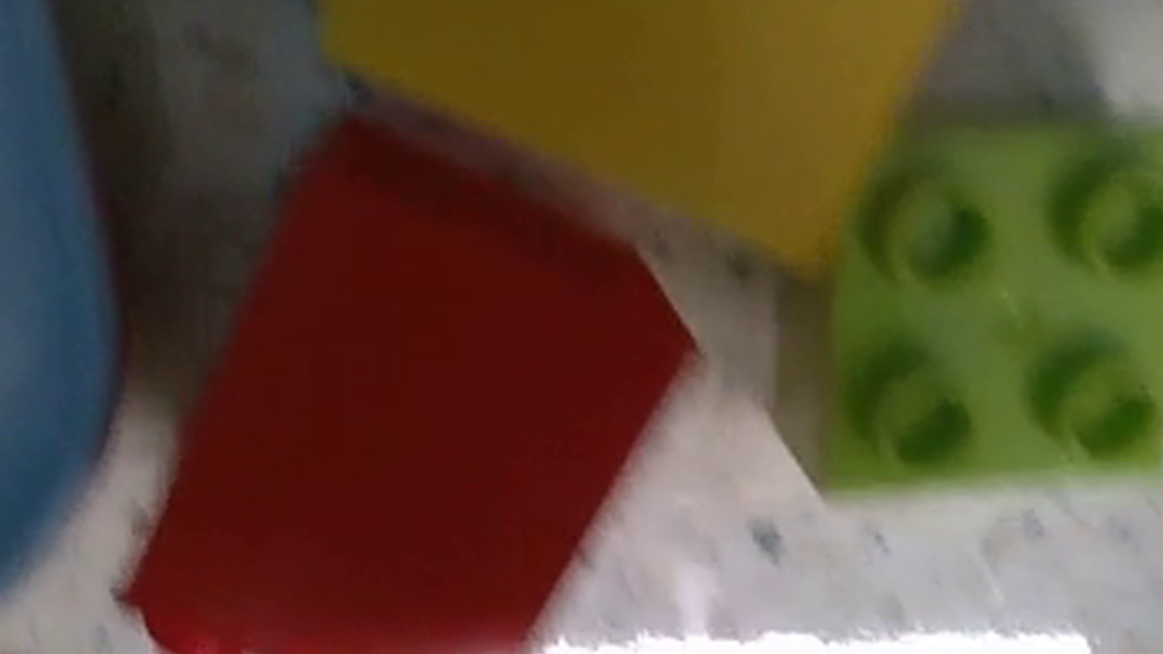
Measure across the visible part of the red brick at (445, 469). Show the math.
Physical span ≈ 3.0 cm
Edges: (219, 360), (585, 537)
Span in pixels = √((585 - 219)² + (537 - 360)²) = 407 px
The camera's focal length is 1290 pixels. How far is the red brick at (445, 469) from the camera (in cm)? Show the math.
Distance = focal length · physical span / span in pixels = 1290 · 3.0 / 407 = 9.5 cm
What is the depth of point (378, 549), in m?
0.10
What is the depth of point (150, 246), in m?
0.12
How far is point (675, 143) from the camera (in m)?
0.09
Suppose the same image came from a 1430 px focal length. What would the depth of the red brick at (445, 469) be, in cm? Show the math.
Distance = focal length · physical span / span in pixels = 1430 · 3.0 / 407 = 10.5 cm
